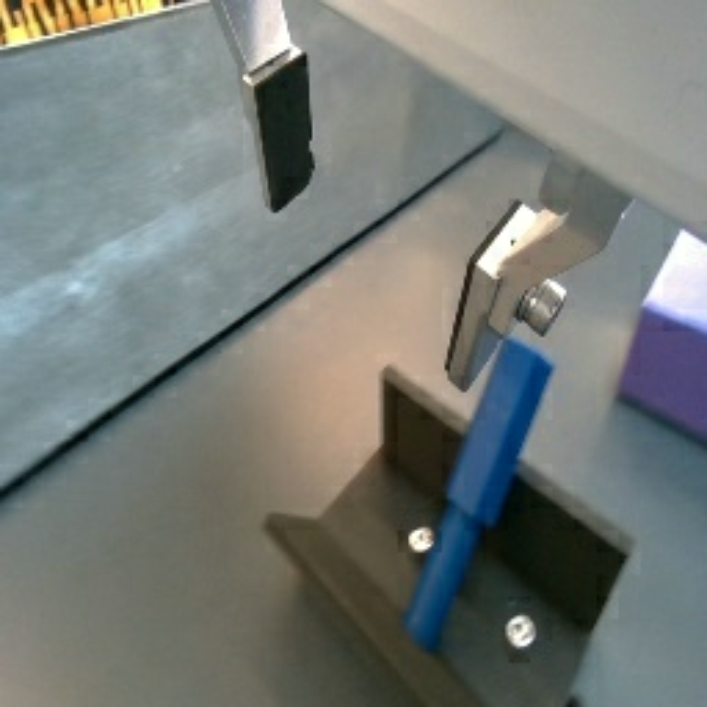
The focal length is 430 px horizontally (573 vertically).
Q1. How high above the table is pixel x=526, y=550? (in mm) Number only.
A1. 18

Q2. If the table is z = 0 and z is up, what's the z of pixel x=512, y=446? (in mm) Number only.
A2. 65

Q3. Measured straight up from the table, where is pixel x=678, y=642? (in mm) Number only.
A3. 0

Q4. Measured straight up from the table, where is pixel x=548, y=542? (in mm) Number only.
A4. 30

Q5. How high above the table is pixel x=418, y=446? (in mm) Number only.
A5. 26

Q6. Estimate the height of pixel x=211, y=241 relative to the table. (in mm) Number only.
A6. 42

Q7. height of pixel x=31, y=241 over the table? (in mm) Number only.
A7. 75

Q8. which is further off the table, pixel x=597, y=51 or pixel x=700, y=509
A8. pixel x=597, y=51

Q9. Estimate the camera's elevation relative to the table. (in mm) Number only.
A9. 196

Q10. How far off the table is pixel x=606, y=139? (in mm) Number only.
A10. 174

